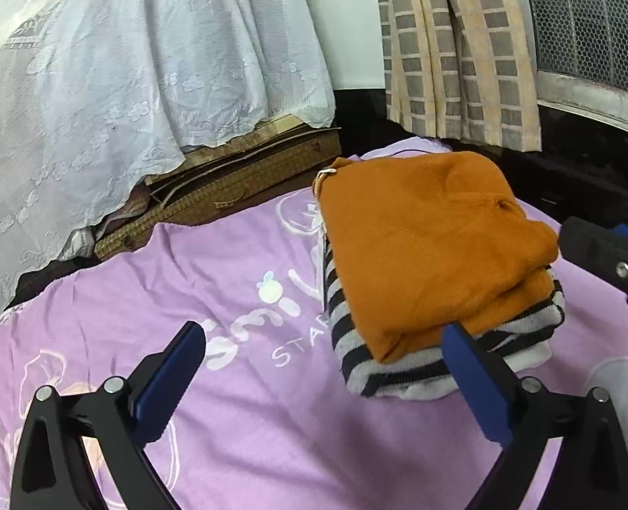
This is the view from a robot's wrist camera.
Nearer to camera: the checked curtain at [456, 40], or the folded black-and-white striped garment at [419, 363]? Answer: folded black-and-white striped garment
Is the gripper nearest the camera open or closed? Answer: The gripper is open, with its fingers spread apart.
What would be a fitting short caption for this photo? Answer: Folded clothes stacked on a bed
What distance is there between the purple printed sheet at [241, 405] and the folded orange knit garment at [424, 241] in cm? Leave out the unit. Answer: 21.8
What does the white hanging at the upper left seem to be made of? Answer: It seems to be made of thin, lacy fabric.
